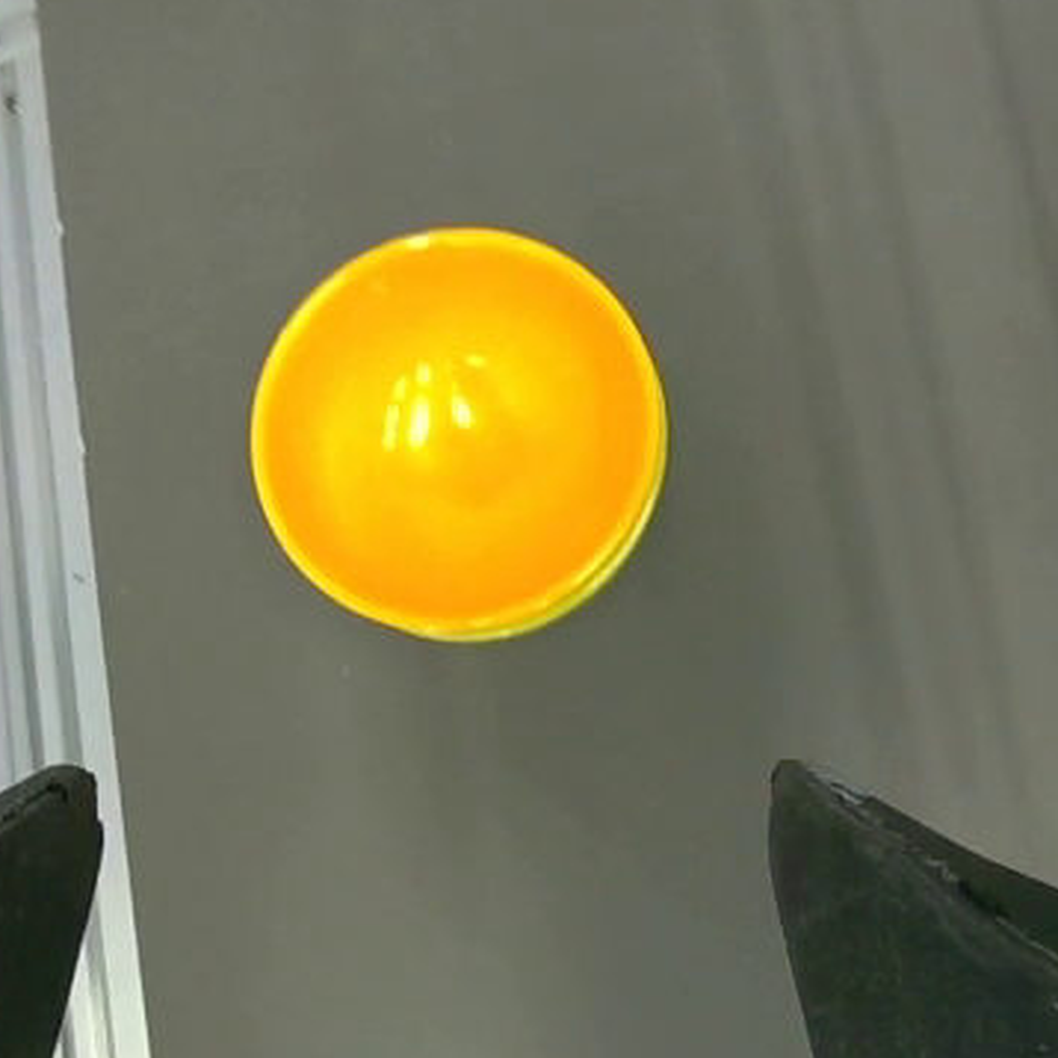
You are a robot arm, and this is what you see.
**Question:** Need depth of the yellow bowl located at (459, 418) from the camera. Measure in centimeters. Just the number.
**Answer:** 34.0

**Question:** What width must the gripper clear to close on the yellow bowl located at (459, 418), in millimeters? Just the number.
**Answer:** 113

